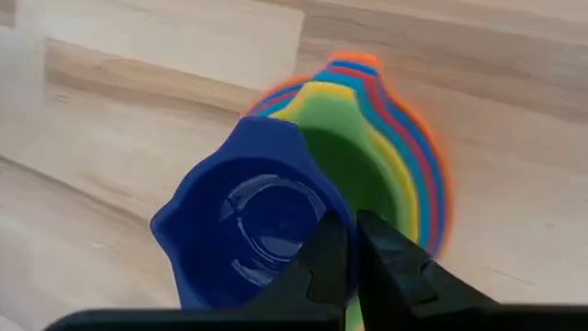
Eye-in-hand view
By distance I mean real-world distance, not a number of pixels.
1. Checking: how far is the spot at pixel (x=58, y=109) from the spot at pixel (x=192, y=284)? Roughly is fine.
206 millimetres
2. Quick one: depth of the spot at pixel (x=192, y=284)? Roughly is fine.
117 millimetres
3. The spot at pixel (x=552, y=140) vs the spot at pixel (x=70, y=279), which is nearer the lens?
The spot at pixel (x=552, y=140)
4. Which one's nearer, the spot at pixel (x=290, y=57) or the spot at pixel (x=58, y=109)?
The spot at pixel (x=290, y=57)
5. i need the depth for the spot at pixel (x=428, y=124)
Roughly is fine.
167 millimetres
